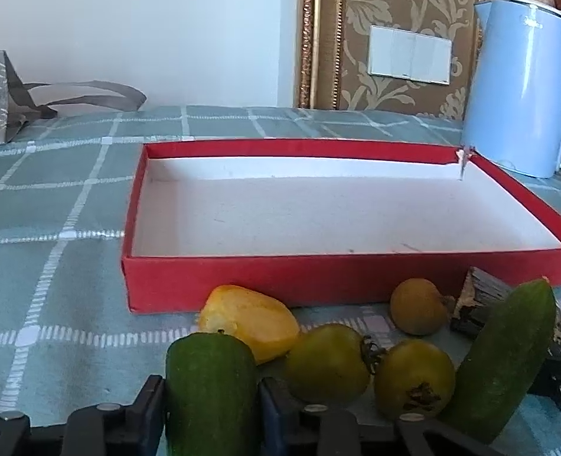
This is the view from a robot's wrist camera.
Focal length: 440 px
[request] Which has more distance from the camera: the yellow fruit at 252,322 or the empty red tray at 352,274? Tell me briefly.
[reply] the empty red tray
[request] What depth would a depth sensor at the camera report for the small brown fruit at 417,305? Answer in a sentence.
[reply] It's about 215 millimeters away.
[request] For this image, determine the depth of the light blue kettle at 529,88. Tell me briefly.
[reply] About 495 millimeters from the camera.
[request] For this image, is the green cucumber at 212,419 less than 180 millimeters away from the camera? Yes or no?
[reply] Yes
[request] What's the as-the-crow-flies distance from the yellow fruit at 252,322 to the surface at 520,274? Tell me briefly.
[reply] About 182 millimeters apart.
